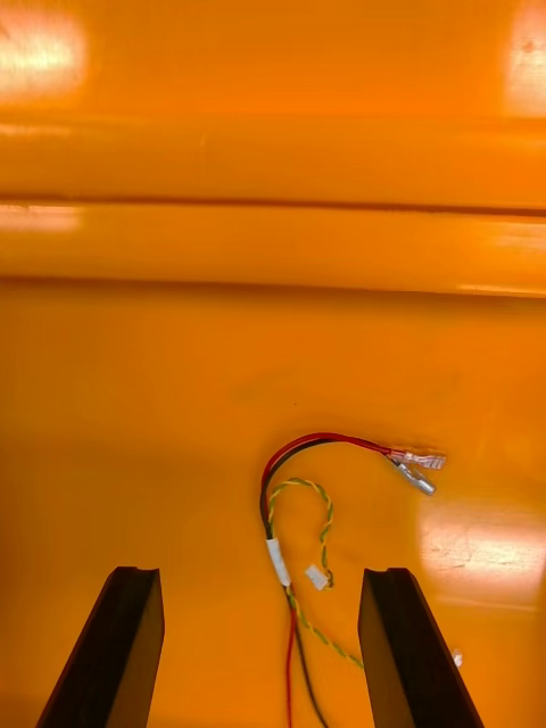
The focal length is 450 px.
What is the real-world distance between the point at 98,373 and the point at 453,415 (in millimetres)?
134

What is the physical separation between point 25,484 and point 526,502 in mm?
205

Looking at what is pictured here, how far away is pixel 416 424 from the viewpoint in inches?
6.59

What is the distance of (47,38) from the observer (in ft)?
0.445

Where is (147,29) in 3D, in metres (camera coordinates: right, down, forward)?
(-0.035, -0.100, 0.133)

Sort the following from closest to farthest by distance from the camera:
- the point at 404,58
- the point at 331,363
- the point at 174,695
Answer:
the point at 404,58
the point at 331,363
the point at 174,695

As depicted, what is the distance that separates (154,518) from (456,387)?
5.21 inches

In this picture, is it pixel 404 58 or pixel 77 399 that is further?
pixel 77 399

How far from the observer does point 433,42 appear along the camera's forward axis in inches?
5.03

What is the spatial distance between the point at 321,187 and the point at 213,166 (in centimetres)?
2.1

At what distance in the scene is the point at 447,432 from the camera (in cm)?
16.7

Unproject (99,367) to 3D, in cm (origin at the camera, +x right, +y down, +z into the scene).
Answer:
(-6.2, 0.2, 17.0)

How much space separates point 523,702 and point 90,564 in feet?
0.687

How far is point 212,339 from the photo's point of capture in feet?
0.535

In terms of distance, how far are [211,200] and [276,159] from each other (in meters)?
0.015

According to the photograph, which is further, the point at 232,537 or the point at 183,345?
the point at 232,537

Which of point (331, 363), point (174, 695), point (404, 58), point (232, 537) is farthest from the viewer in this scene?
point (174, 695)

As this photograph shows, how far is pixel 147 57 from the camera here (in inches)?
5.31

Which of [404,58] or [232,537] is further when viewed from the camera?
[232,537]

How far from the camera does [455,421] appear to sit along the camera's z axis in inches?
6.53

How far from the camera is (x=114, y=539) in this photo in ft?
0.640

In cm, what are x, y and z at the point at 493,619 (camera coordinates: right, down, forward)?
(10.0, 11.1, 19.3)

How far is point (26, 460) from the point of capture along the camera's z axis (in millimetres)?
185
